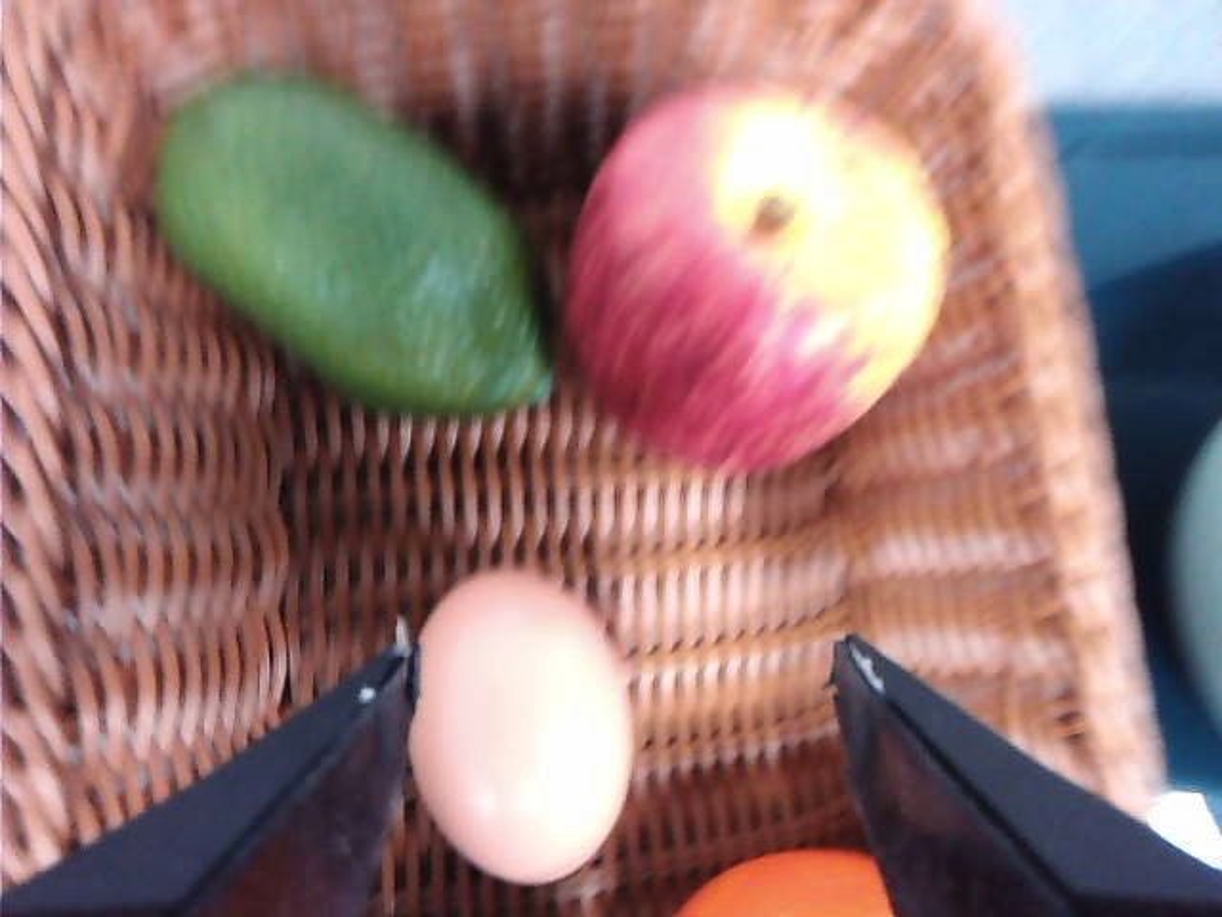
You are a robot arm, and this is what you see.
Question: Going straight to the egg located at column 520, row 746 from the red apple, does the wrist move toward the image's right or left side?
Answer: left

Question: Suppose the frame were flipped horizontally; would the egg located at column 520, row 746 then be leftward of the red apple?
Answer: no

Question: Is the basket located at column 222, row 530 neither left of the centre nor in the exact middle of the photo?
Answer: no

